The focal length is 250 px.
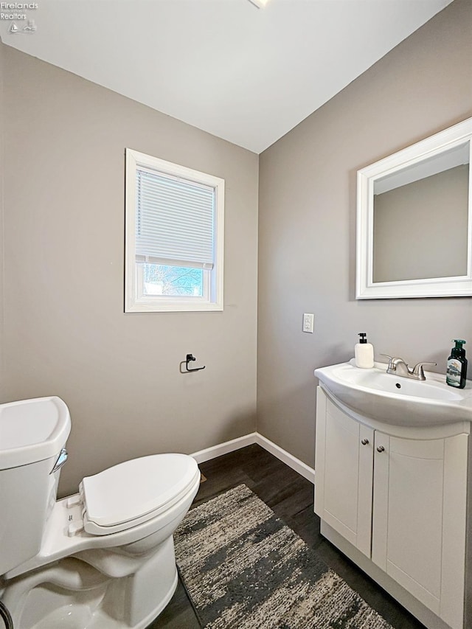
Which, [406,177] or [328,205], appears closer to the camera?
[406,177]

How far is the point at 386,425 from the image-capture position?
3.15ft

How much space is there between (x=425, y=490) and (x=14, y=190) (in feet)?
7.16

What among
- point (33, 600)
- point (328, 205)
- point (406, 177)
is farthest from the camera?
point (328, 205)

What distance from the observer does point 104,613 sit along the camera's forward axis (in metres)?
0.90

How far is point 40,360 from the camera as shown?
4.33 feet

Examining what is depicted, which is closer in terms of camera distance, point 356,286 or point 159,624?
point 159,624

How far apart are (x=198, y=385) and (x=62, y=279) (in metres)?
1.10

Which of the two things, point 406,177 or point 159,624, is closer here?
point 159,624

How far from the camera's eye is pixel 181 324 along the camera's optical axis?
1.77 meters

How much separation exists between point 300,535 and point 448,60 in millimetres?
2320

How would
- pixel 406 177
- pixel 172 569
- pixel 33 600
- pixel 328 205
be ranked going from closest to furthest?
pixel 33 600
pixel 172 569
pixel 406 177
pixel 328 205

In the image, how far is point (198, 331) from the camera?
73.0 inches

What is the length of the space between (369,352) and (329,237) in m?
0.75

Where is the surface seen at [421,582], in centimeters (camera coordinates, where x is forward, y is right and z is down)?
(88, 66, 95)

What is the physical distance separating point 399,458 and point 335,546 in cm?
69

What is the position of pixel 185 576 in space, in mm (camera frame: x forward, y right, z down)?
(1100, -223, 1155)

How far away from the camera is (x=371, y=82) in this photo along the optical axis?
1.33 meters

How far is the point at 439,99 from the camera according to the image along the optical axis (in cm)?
108

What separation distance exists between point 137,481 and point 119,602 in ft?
1.25

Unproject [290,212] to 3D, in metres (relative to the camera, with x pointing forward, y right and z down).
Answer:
(1.83, 0.40, -0.75)

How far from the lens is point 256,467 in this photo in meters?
1.85

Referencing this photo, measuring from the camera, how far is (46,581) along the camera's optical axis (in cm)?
84
